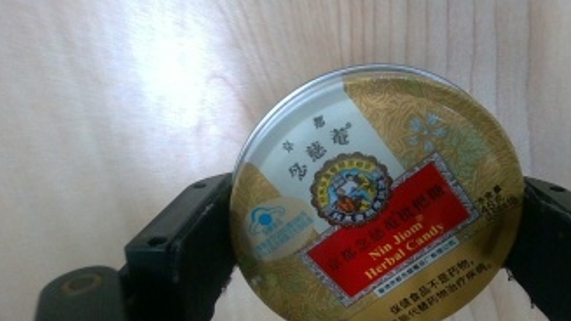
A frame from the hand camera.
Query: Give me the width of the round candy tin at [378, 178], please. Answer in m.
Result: 0.066
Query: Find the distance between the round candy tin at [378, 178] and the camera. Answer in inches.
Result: 3.2
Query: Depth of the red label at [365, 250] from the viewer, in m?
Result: 0.088
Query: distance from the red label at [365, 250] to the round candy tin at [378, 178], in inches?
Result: 0.7
